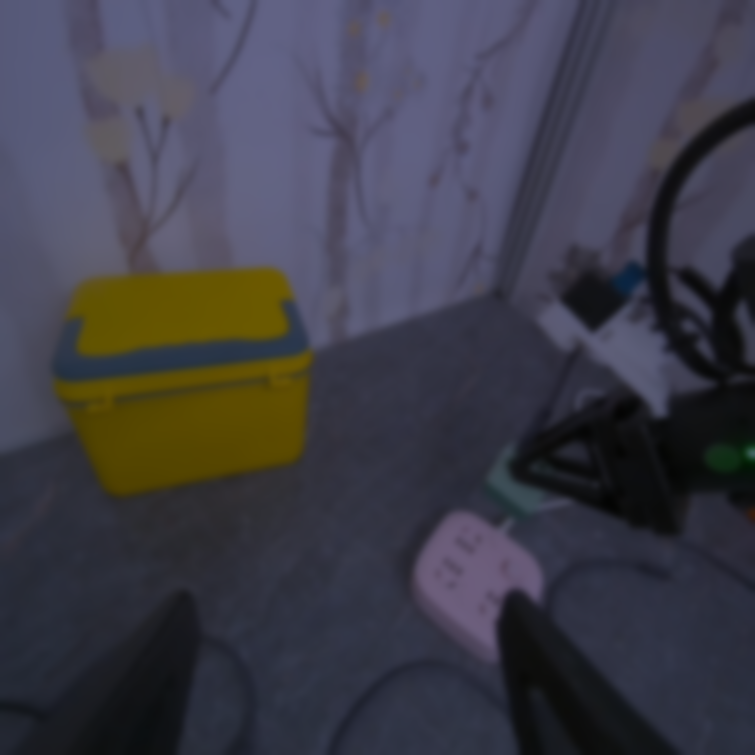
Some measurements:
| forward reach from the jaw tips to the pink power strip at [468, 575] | 190 mm |
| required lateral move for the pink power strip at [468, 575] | Right |
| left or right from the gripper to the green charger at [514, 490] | Right |
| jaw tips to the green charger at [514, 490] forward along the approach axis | 189 mm |
